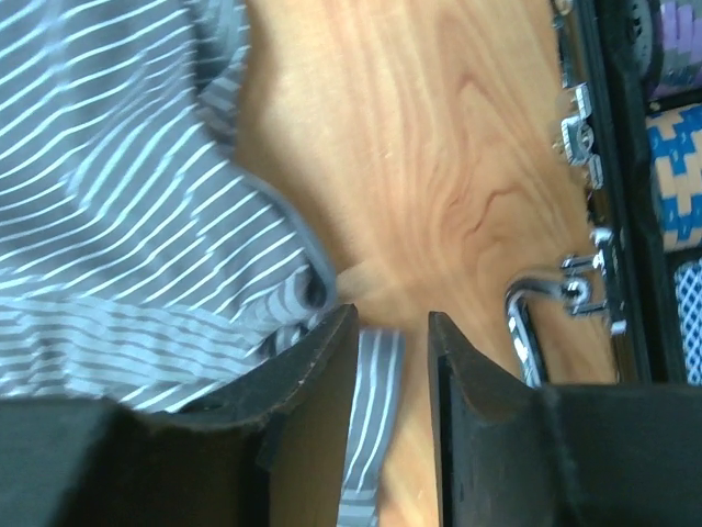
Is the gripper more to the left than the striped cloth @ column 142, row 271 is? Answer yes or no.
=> No
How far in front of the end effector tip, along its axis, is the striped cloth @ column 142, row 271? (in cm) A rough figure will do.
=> 4 centimeters
